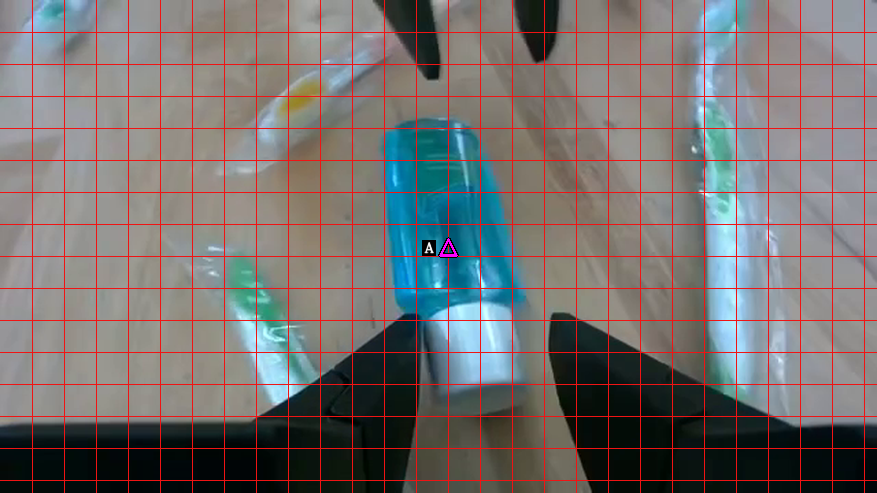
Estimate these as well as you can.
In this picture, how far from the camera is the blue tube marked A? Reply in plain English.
Looks like 4.5 inches.
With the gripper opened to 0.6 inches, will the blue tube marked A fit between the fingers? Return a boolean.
False
